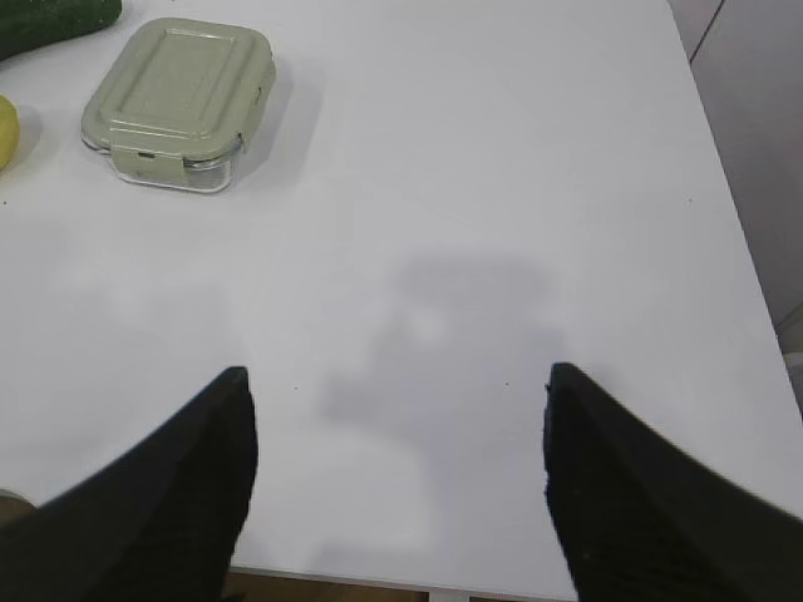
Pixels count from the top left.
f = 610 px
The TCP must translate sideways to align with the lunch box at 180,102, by 13.7 cm to the left.
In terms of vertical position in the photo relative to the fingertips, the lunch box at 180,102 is further up.
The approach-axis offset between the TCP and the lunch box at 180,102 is 32.3 cm.
